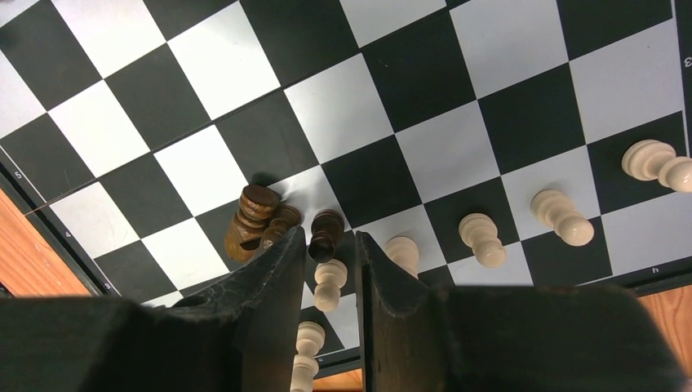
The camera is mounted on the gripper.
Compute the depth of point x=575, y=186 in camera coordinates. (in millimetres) Roughly 152 mm.
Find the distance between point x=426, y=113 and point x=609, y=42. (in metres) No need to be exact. 0.07 m or so.
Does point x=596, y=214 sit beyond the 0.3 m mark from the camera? No.
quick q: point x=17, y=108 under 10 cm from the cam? No.
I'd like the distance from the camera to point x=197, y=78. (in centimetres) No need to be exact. Looks like 15 cm.
